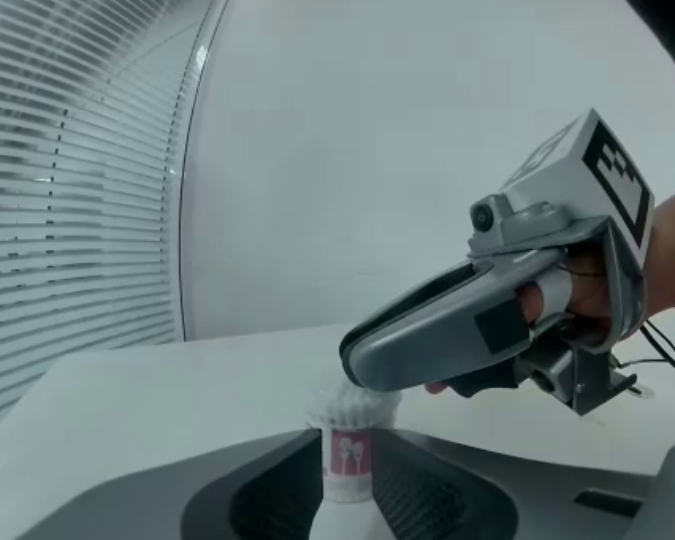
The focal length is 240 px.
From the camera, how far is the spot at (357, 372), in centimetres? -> ~9.3 centimetres
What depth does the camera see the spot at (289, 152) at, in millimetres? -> ~751 millimetres
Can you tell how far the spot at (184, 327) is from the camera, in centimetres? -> ~56.1 centimetres
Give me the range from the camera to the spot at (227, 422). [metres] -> ~0.182 metres
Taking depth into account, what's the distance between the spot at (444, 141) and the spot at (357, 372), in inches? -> ~30.3 inches
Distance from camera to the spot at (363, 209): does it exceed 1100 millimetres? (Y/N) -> N
